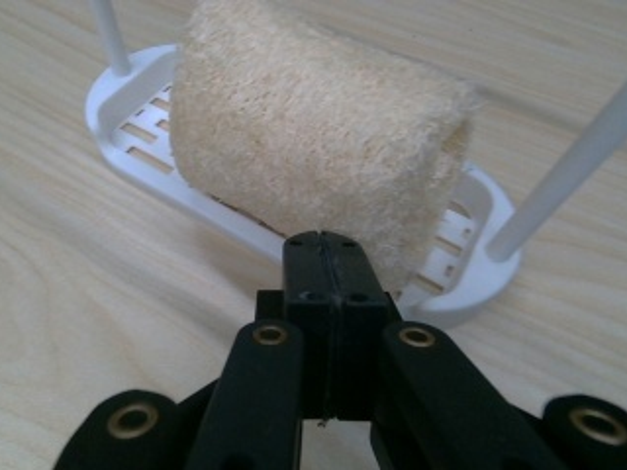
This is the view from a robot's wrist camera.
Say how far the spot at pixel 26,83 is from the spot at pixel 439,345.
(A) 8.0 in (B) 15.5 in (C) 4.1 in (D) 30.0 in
(A)
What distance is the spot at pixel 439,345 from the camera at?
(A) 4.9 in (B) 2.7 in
(B)
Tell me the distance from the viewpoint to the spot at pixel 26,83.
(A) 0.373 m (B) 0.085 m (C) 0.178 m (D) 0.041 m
(C)
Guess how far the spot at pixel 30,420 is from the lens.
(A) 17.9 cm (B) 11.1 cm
(B)
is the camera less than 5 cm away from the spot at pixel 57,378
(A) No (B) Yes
(A)
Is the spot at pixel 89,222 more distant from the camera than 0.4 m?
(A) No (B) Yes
(A)
